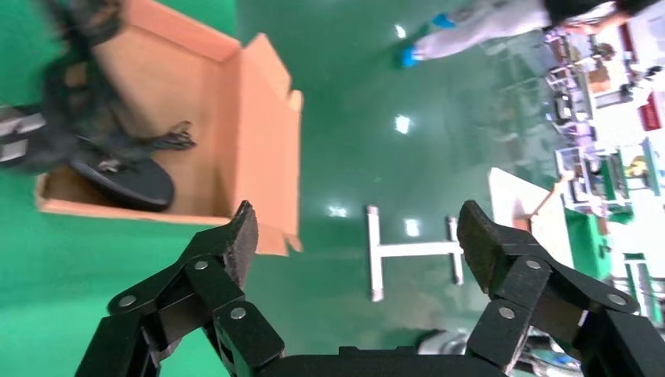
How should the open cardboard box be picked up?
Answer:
Support it from underneath, not by its flaps.
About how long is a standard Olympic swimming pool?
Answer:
An Olympic swimming pool is 50 metres long.
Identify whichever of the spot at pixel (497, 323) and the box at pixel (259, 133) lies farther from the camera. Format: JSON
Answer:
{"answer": "box at pixel (259, 133)"}
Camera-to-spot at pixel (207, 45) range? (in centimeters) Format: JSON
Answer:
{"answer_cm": 44}
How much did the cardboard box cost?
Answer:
The photo can't show its price.
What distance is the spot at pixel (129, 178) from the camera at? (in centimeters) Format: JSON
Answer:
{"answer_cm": 35}
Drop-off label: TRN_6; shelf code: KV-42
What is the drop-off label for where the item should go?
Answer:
The drop-off label is TRN_6.
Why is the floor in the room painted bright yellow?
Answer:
The floor isn't yellow; it's a shiny green.
